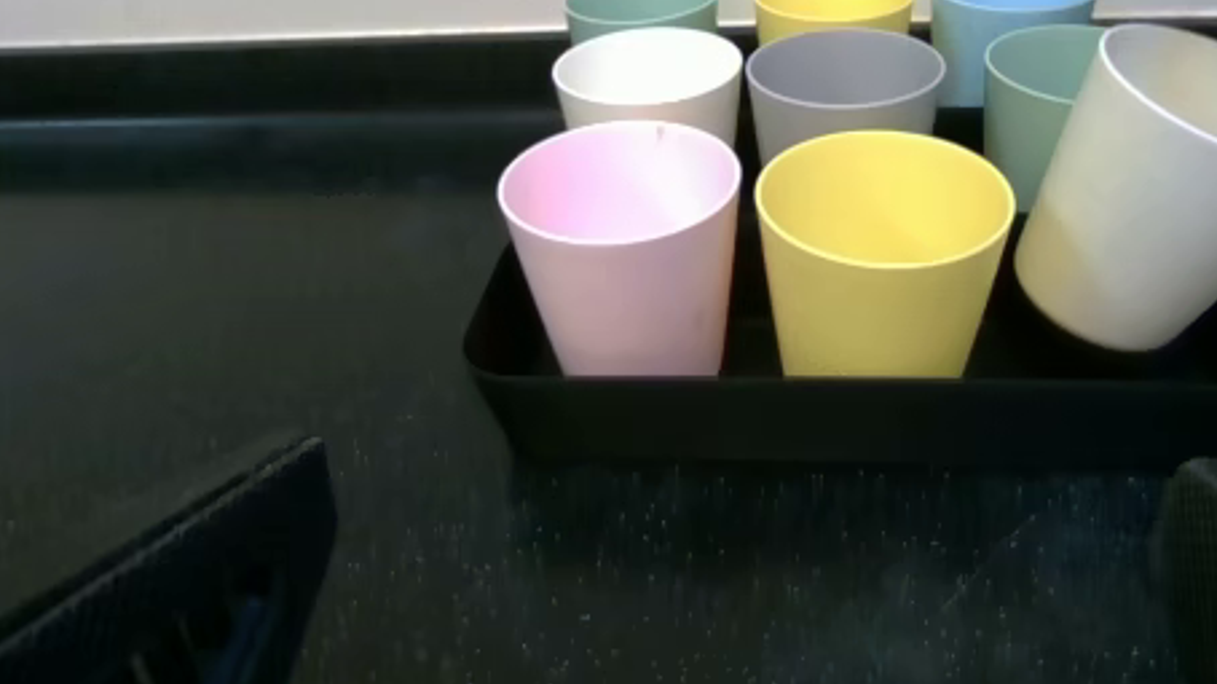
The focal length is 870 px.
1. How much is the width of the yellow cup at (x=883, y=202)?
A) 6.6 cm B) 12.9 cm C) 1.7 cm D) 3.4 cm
A)
